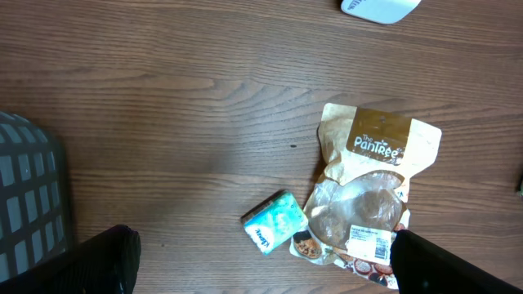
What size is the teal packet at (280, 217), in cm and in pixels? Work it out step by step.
Real size ~ 7.3 cm
Opposite edges: (251, 238), (298, 205)
Apparent size = sqrt((298 - 251)**2 + (238 - 205)**2) = 57 px
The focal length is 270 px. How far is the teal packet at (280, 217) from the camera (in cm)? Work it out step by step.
Depth = focal length * real size / apparent size = 270 * 7.3 / 57 = 34.6 cm
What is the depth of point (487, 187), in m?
0.433
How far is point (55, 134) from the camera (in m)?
0.316
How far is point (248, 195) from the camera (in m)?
0.363
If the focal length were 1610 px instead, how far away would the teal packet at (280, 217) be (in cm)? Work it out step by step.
Depth = focal length * real size / apparent size = 1610 * 7.3 / 57 = 206.2 cm
